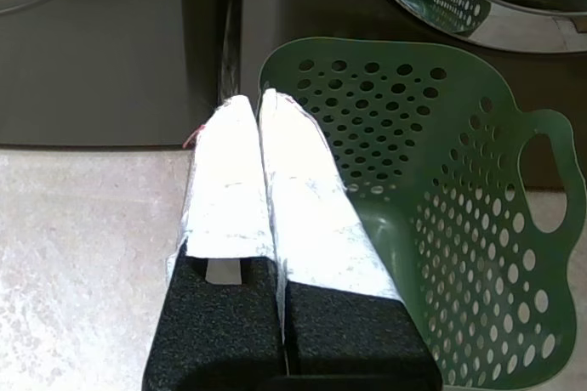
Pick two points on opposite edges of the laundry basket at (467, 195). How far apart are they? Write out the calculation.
True size ≈ 36.3 cm
Endpoints: (378, 41), (565, 364)
Size in the image = sqrt((565 - 378)^2 + (364 - 41)^2) = 373 px
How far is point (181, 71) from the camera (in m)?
0.781
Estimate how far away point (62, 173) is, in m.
0.907
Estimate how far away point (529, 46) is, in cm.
61.3
